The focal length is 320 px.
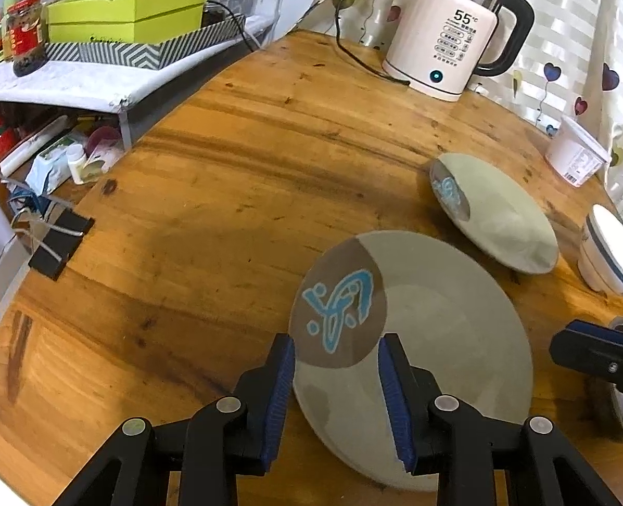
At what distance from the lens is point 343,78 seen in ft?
1.277

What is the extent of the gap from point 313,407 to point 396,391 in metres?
0.051

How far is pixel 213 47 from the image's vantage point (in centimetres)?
40.6

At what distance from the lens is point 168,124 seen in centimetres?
25.5

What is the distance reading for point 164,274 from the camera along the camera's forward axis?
0.171 metres

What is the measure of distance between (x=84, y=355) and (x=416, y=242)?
0.680 feet

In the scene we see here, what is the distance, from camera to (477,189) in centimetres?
27.7

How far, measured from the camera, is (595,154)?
13.30 inches

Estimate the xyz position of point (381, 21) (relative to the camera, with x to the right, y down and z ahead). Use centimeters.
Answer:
(13.0, -46.8, 50.7)

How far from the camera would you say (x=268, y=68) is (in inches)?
14.34

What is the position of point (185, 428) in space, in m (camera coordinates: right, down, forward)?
(-0.035, 0.048, 0.073)

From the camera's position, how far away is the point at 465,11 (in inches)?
12.48

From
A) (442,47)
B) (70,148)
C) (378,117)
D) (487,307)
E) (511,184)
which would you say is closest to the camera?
(487,307)

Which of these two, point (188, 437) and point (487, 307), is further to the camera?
point (487, 307)

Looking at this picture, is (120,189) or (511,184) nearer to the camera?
(120,189)

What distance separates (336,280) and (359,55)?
49.1cm

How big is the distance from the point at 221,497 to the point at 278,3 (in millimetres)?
792
